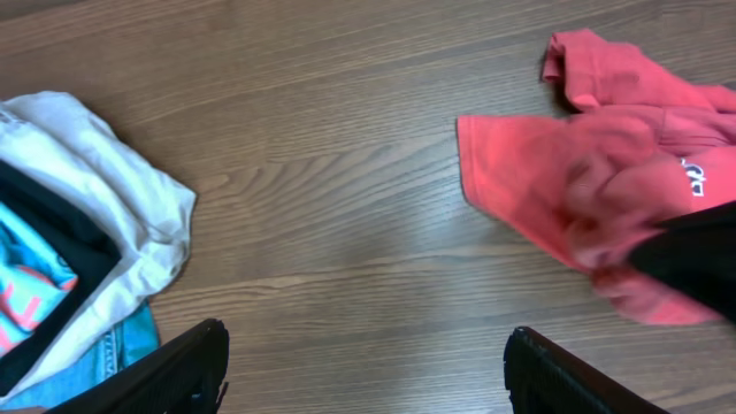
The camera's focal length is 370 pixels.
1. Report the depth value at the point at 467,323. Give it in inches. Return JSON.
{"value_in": 14.9}
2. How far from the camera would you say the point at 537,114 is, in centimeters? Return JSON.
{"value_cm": 38.7}
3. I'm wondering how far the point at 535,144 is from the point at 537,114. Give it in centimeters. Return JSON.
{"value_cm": 3.3}
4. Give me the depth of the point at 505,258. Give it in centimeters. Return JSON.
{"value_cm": 38.0}
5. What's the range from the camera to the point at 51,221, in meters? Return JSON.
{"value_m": 0.319}
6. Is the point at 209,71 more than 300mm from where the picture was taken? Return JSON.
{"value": true}
